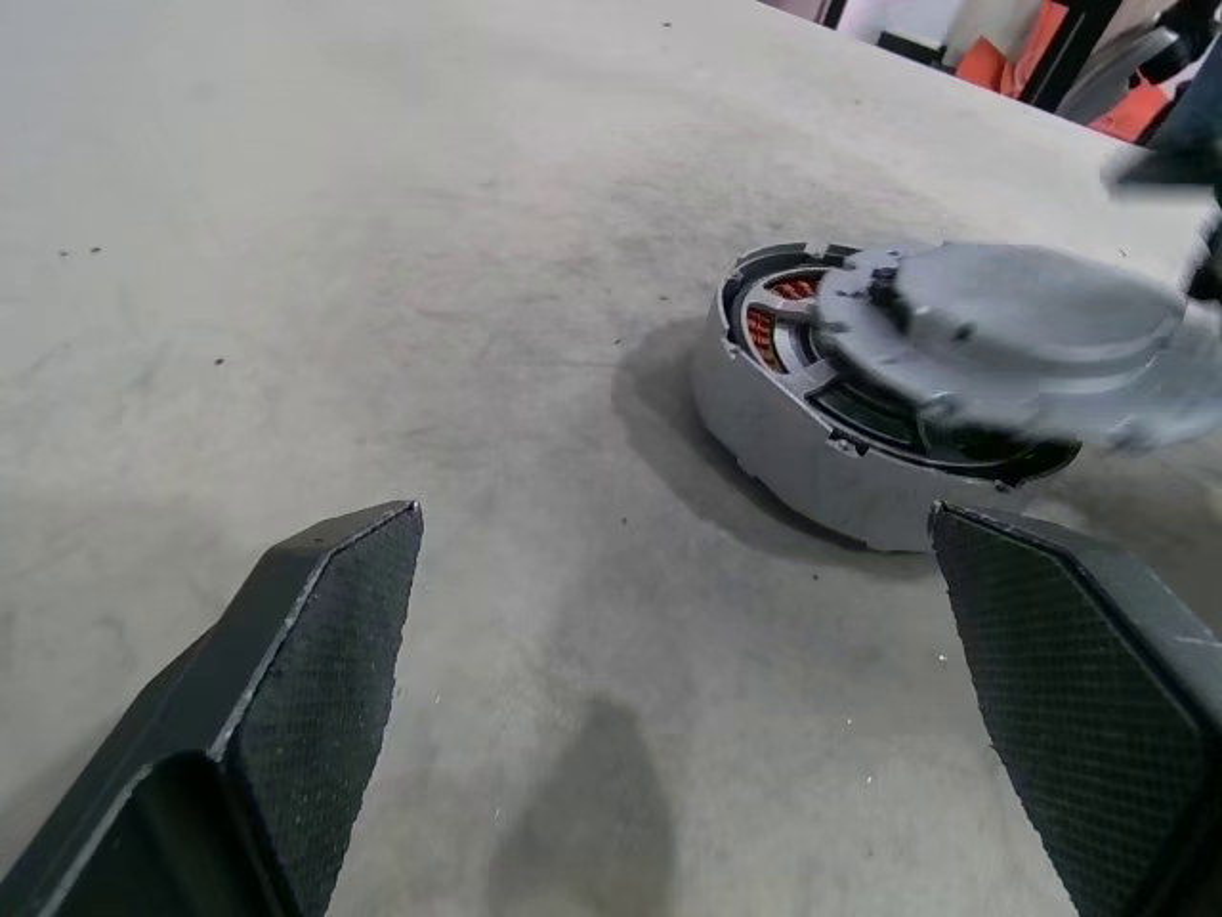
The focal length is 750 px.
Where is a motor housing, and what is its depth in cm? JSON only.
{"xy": [802, 470], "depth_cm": 16.0}
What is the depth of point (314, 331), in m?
0.181
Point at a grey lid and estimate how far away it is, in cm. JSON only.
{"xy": [1012, 344], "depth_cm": 15.6}
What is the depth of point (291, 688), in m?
0.066
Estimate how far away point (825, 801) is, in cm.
12.5
